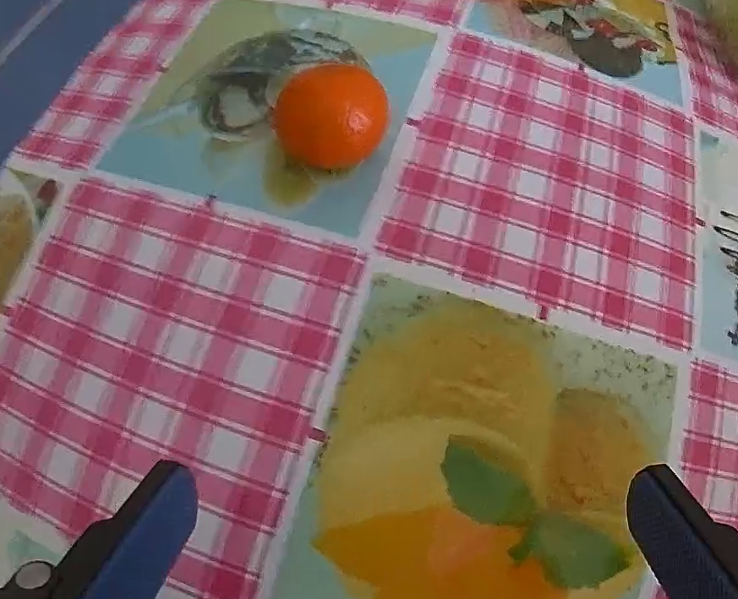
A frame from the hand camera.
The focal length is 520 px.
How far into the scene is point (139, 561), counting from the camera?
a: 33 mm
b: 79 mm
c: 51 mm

b

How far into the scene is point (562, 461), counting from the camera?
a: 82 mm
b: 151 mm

b

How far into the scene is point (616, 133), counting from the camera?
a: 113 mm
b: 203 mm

b

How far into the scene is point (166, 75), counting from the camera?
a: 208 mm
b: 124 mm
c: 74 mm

a

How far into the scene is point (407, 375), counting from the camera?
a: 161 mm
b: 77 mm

a

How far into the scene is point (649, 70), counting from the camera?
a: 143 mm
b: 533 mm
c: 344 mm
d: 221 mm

d

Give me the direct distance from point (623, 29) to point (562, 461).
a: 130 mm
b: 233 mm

b

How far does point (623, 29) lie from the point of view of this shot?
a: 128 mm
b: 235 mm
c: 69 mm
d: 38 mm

b

